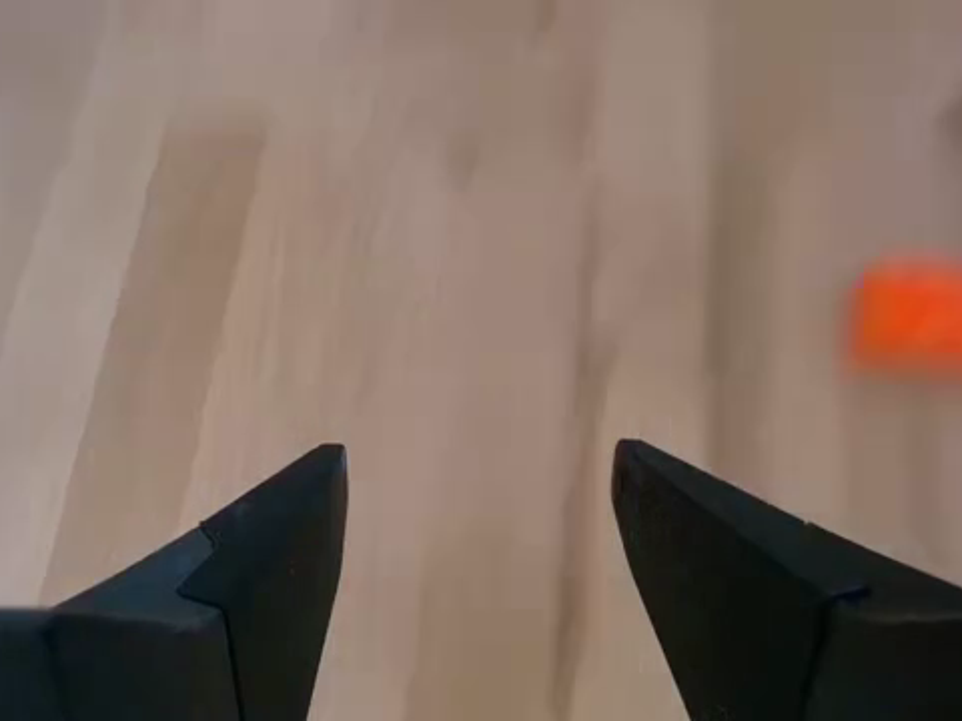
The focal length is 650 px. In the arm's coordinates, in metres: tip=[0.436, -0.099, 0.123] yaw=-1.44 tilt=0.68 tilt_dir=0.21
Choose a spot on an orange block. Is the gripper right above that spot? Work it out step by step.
Orange block: at (950, 319)
Going straight down, the gripper lands at: (472, 535)
Error right in the picture ~ 0.159 m
Error up in the picture ~ 0.065 m
Picture right, in the arm's axes = (cos(yaw), sin(yaw)) = (cos(-1.44), sin(-1.44)) = (0.130, -0.991)
Picture up, in the arm's axes = (-sin(yaw), cos(yaw)) = (0.991, 0.130)
Move = error right * picture right + error up * picture up = 0.159 * (0.130, -0.991) + 0.065 * (0.991, 0.130) = (0.085, -0.149) m
New position = tip + move = (0.436, -0.099) + (0.085, -0.149) = (0.521, -0.248) m
Distance to move = sqrt(0.085**2 + (-0.149)**2) = 0.172 m
Lined up (within 0.02 m)? 0.172 >= 0.02, so no
